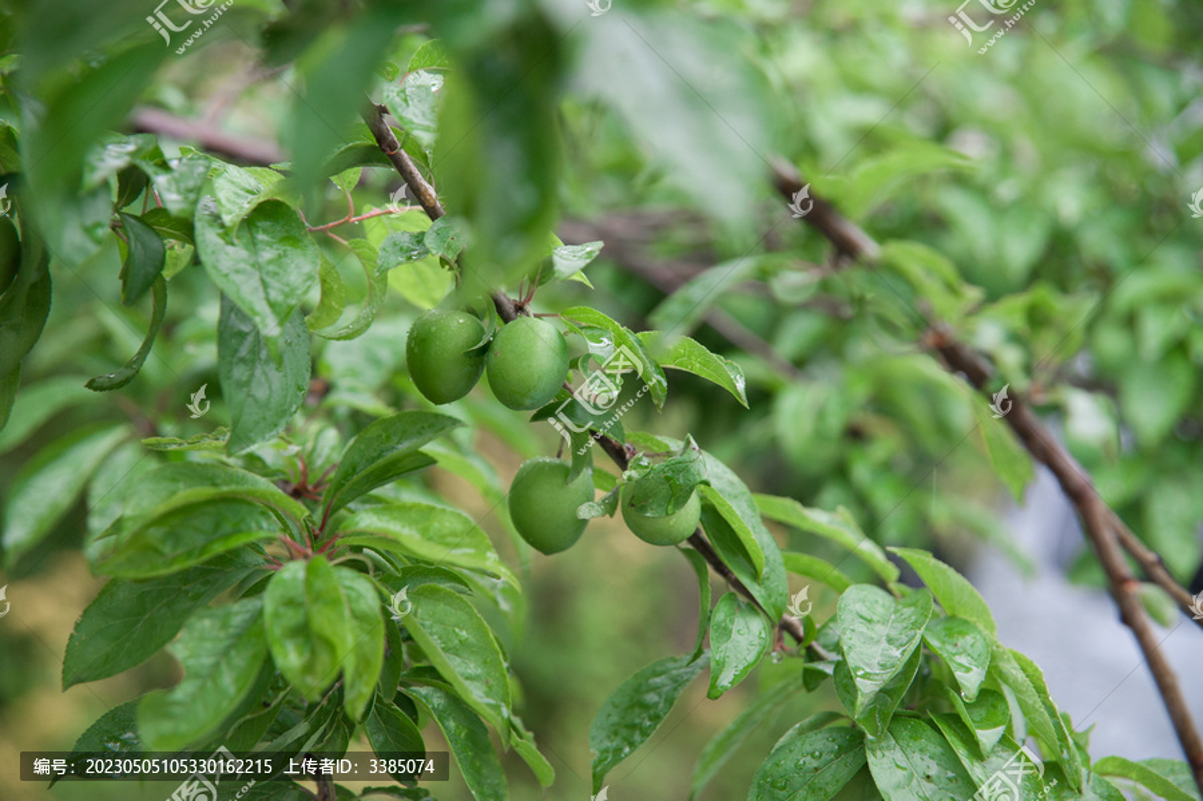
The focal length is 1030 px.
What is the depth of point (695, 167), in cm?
21.6
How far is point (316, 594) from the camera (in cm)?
31.1
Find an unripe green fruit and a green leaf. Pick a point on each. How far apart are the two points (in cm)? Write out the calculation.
Unripe green fruit: pixel (527, 363), depth ≈ 33.9 cm
Green leaf: pixel (500, 137), depth ≈ 22.8 cm
Difference across the image ≈ 4.6 cm
Depth difference = 33.9 − 22.8 = 11.1 cm
Straight-line distance = √(difference across the image² + depth difference²) = √(4.6² + 11.1²) = 12.0 cm
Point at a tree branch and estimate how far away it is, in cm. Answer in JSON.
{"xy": [512, 313], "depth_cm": 36.8}
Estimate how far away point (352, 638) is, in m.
0.304
